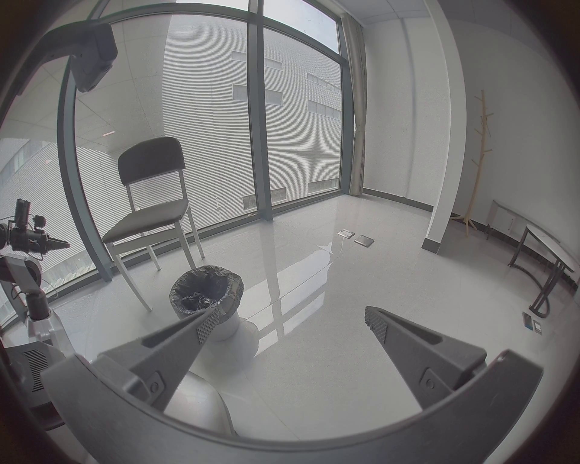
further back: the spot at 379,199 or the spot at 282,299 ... The spot at 379,199.
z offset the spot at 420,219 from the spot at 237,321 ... 92 centimetres.
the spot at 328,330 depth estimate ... 57 centimetres.
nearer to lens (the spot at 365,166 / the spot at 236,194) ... The spot at 236,194.
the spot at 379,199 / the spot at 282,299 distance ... 218 centimetres.
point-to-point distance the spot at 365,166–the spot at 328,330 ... 247 centimetres.
